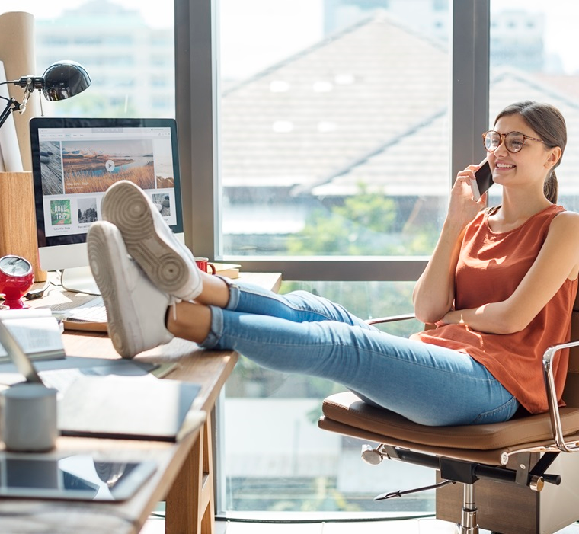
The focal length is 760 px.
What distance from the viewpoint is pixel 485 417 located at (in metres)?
1.90

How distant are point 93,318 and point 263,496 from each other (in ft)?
4.20

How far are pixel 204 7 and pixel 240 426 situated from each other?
1.52 m

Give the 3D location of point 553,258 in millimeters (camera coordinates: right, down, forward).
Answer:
(692, -22, 1983)

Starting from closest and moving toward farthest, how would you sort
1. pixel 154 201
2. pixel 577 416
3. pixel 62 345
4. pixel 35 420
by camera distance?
pixel 35 420 < pixel 62 345 < pixel 577 416 < pixel 154 201

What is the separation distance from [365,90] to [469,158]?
0.44 m

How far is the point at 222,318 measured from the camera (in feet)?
5.13

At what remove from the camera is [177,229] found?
8.18 ft

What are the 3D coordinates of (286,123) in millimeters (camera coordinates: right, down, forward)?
(-12, -518, 2723)

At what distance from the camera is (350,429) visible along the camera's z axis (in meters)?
2.04

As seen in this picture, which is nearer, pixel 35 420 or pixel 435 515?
pixel 35 420

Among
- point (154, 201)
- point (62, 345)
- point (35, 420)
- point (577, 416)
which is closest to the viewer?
point (35, 420)

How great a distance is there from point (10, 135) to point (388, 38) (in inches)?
52.5

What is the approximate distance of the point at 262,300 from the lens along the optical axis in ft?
5.58

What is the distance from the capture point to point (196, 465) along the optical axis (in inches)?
82.3

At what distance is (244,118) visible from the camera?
107 inches

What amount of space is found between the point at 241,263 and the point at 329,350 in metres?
1.12

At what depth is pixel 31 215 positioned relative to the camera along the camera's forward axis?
7.85ft

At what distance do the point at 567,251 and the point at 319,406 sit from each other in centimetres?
118

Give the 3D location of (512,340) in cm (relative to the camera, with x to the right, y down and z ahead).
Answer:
(60, 20, 205)

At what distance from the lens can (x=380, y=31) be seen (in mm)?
2670

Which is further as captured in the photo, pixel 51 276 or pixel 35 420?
pixel 51 276

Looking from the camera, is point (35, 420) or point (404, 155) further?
point (404, 155)
